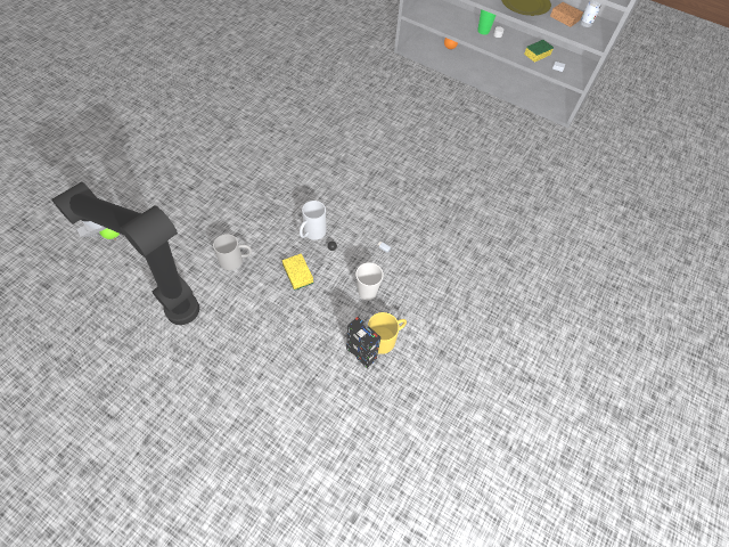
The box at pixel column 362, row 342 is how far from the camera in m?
The box at pixel column 362, row 342 is at a depth of 1.31 m.
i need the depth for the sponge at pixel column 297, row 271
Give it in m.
The z-distance from the camera to the sponge at pixel column 297, row 271 is 1.55 m.
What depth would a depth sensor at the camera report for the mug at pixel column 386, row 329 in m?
Measured from the camera, the mug at pixel column 386, row 329 is 1.49 m away.
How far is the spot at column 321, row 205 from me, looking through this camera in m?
The camera sees the spot at column 321, row 205 at a depth of 1.60 m.
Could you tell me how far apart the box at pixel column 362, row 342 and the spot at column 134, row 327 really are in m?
A string stretched from the box at pixel column 362, row 342 to the spot at column 134, row 327 would measure 0.70 m.
